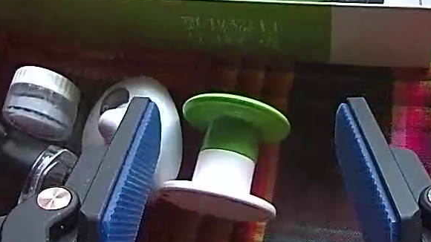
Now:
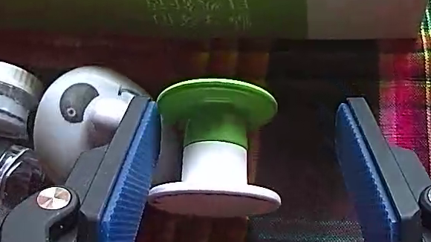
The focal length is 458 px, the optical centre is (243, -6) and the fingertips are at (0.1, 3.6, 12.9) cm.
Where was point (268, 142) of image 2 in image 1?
[285, 158]
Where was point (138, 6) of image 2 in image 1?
[173, 24]
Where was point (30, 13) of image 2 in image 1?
[67, 24]
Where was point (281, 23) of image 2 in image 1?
[306, 48]
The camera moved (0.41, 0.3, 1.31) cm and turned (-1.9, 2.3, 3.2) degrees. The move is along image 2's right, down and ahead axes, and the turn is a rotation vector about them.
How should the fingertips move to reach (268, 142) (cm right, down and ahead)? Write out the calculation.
Match in image 1: (285, 158)
Lens distortion: small
With the camera's turn undone = (285, 158) rotated by (1.9, -2.3, -3.2) degrees = (275, 139)
Disparity in x = 275 - 268 = 7 px, too small to triangulate
Depth ≈ 13.3 cm
Right of the camera ≈ 0.7 cm
Down from the camera ≈ 4.5 cm
From the fingertips = (right, down, depth) - fingertips = (0.7, 4.5, 13.3) - (0.1, 3.6, 12.9) = (0.6, 0.9, 0.4) cm
Between the fingers? yes
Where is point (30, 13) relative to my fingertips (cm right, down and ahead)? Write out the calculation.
Match in image 1: (67, 24)
Lens distortion: too large to triangulate
Depth ≈ 15.7 cm
Right of the camera ≈ -7.9 cm
Down from the camera ≈ 0.7 cm
From the fingertips = (right, down, depth) - fingertips = (-7.9, 0.7, 15.7) - (0.1, 3.6, 12.9) = (-8.0, -2.9, 2.8) cm
Between the fingers? no
